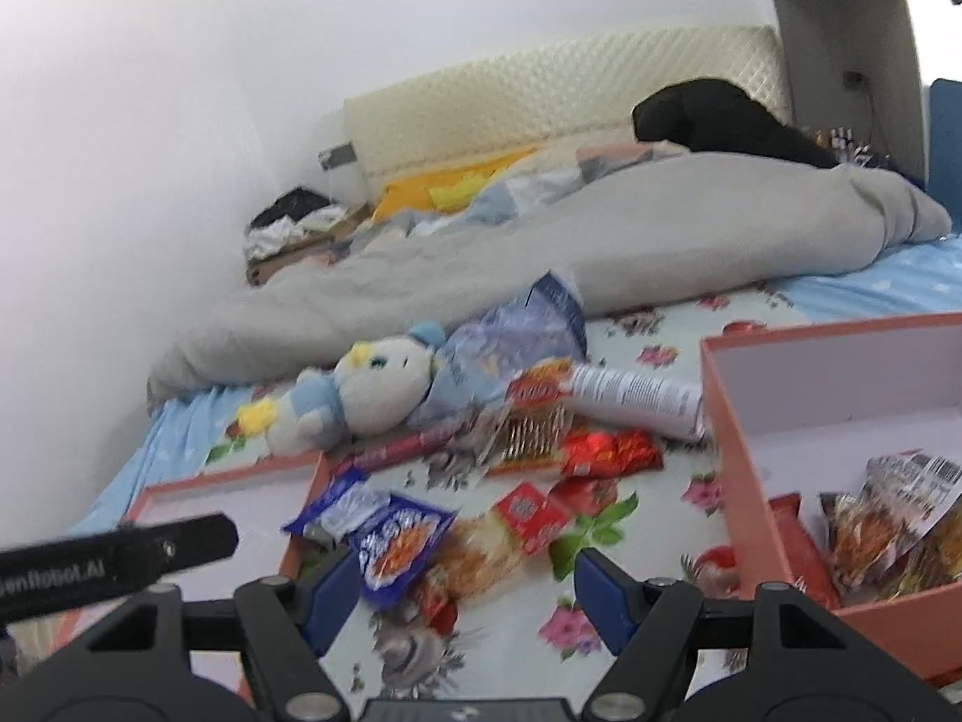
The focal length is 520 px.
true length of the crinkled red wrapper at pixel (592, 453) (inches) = 4
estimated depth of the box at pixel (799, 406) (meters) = 0.45
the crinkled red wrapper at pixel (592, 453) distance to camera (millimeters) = 518
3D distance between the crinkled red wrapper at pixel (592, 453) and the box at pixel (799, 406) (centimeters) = 23
